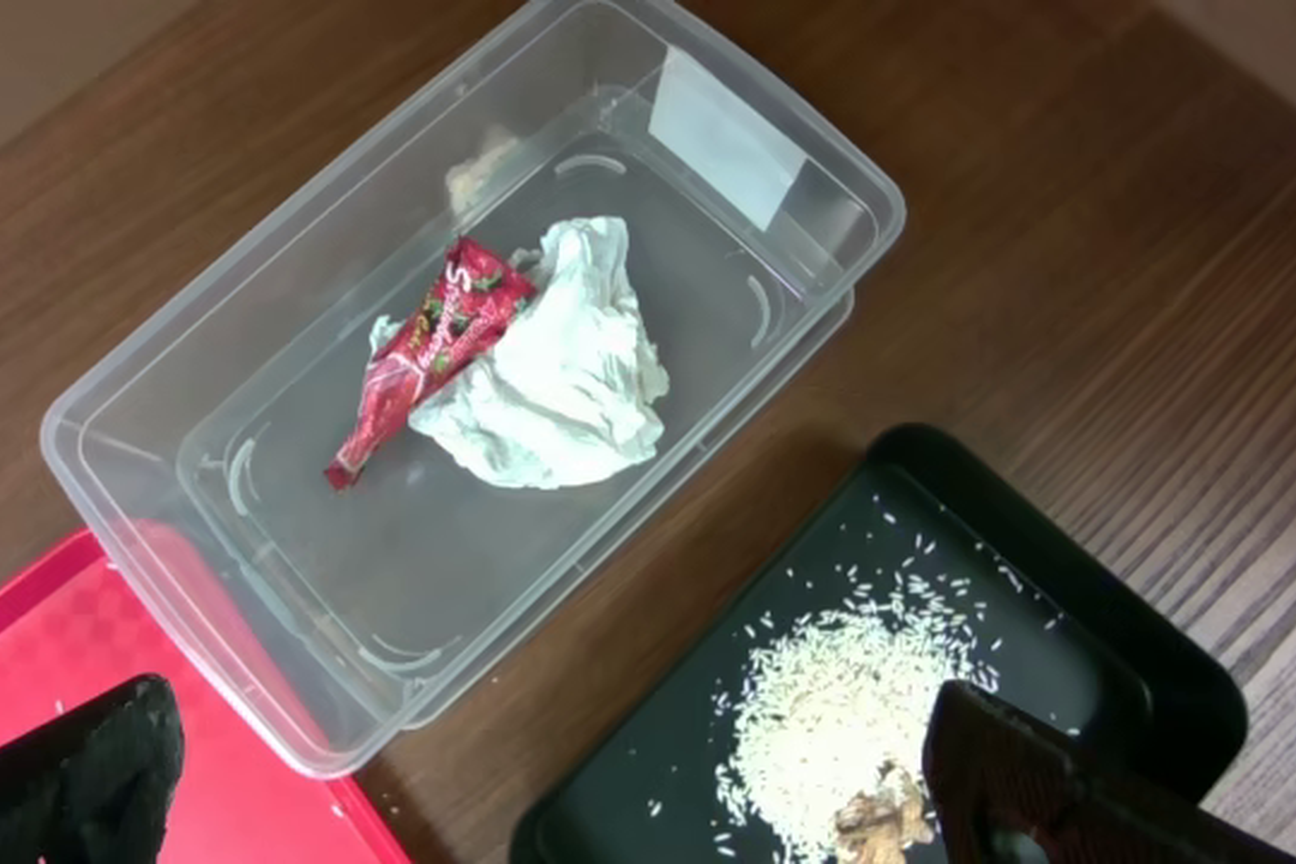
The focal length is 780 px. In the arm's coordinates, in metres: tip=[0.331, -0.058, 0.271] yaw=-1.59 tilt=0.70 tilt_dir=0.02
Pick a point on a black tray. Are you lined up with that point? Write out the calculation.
Black tray: pixel (1112, 675)
Spot straight below the gripper: (570, 663)
Offset right in the picture ≈ 0.254 m
Offset up in the picture ≈ -0.003 m
Picture right, in the arm's axes = (cos(yaw), sin(yaw)) = (cos(-1.59), sin(-1.59)) = (-0.019, -1.000)
Picture up, in the arm's axes = (-sin(yaw), cos(yaw)) = (1.000, -0.019)
Move = offset right · picture right + offset up · picture up = 0.254 · (-0.019, -1.000) + (-0.003) · (1.000, -0.019) = (-0.008, -0.254) m
Target = tip + move = (0.331, -0.058) + (-0.008, -0.254) = (0.323, -0.312) m
Length of the move = √((-0.008)² + (-0.254)²) = 0.254 m
Lined up (within 0.02 m)? 0.254 ≥ 0.02, so no
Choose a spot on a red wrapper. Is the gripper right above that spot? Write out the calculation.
Red wrapper: pixel (481, 291)
Spot straight below the gripper: (570, 663)
Offset right in the picture ≈ -0.043 m
Offset up in the picture ≈ 0.173 m
Picture right, in the arm's axes = (cos(yaw), sin(yaw)) = (cos(-1.59), sin(-1.59)) = (-0.019, -1.000)
Picture up, in the arm's axes = (-sin(yaw), cos(yaw)) = (1.000, -0.019)
Move = offset right · picture right + offset up · picture up = -0.043 · (-0.019, -1.000) + 0.173 · (1.000, -0.019) = (0.174, 0.040) m
Target = tip + move = (0.331, -0.058) + (0.174, 0.040) = (0.505, -0.018) m
Length of the move = √(0.174² + 0.040²) = 0.179 m
Lined up (within 0.02 m)? 0.179 ≥ 0.02, so no
